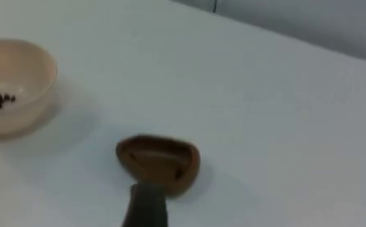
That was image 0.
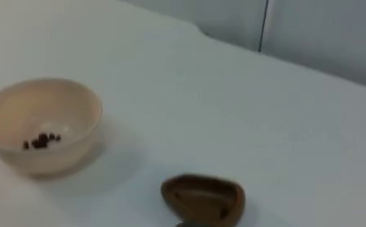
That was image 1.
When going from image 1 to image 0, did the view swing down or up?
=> down
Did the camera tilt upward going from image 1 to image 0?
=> no
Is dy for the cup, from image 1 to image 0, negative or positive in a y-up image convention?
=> positive
